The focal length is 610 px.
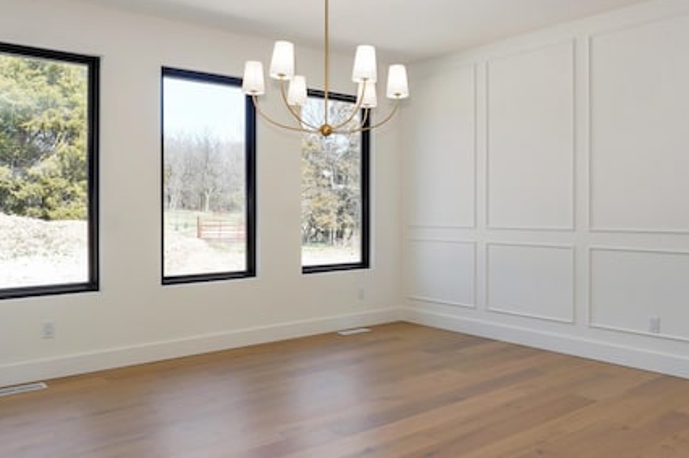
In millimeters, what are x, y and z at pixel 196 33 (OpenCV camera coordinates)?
(-1207, -1611, 5039)

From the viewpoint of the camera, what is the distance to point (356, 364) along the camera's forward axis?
4.64 meters

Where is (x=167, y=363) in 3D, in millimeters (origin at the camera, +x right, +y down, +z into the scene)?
(-1346, 1024, 4816)

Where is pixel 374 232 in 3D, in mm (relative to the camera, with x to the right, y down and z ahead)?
(316, 30, 6253)

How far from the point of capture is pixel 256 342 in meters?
5.41

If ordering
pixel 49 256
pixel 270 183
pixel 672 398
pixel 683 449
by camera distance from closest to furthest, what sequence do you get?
pixel 683 449 < pixel 672 398 < pixel 49 256 < pixel 270 183

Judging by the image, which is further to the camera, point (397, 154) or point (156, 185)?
point (397, 154)

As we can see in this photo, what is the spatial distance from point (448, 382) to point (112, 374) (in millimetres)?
2388

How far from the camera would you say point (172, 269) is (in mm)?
5080

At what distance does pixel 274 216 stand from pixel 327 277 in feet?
2.73

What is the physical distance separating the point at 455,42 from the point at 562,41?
997mm

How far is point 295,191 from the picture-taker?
565cm

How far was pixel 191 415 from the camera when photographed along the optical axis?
142 inches

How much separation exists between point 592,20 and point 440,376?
2.98m

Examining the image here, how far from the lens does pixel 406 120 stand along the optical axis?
636 centimetres

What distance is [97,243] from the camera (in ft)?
15.3

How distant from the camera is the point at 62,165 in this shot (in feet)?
14.9

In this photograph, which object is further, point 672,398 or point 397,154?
point 397,154

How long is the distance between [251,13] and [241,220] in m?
1.77

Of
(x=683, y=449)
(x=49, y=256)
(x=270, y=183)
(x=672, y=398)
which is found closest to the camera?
(x=683, y=449)

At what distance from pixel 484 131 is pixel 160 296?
124 inches

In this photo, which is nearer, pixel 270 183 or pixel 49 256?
pixel 49 256

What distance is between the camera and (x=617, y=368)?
442 centimetres
